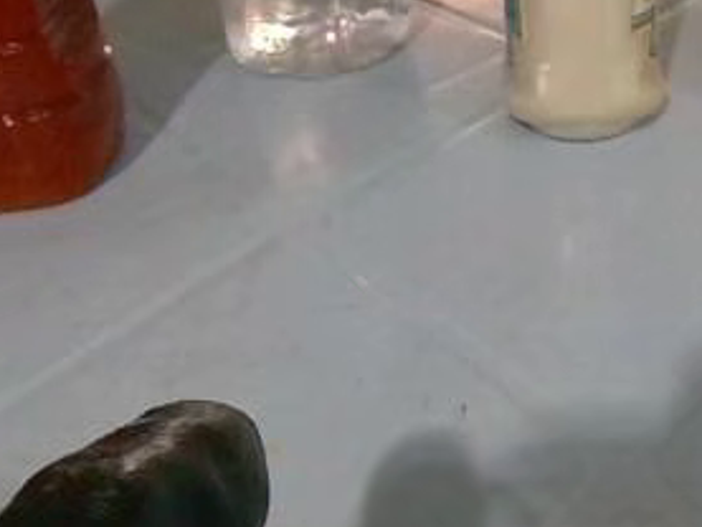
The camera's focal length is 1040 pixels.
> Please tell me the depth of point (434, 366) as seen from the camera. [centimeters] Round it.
21
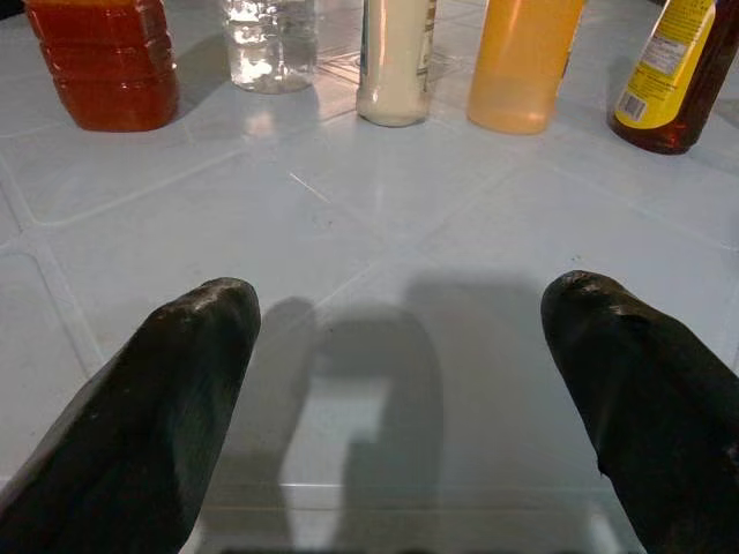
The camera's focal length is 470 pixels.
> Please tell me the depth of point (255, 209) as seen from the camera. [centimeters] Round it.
21
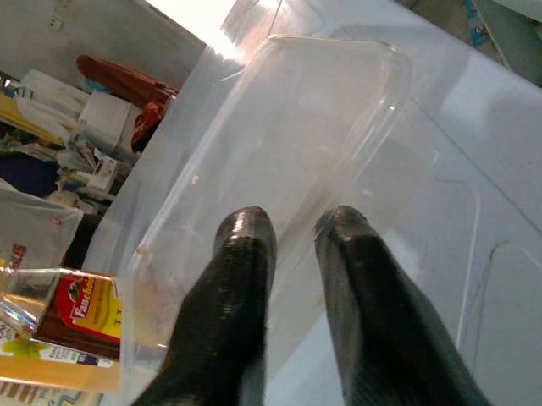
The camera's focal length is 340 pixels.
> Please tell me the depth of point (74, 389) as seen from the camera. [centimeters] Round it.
23
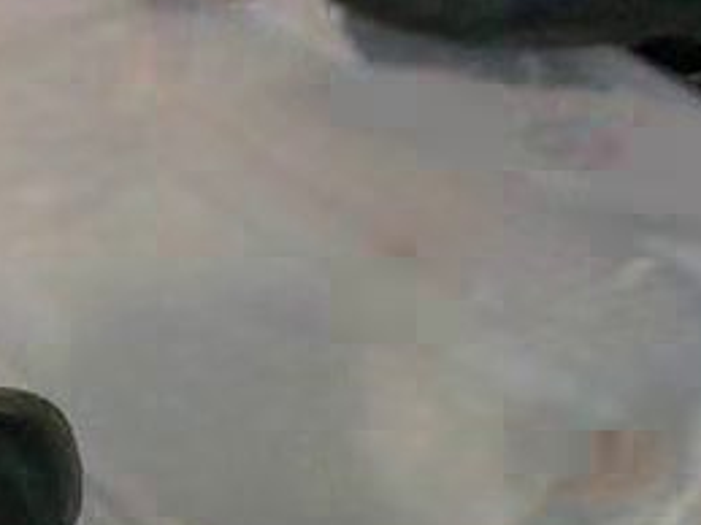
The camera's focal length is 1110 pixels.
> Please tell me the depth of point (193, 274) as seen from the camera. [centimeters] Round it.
22
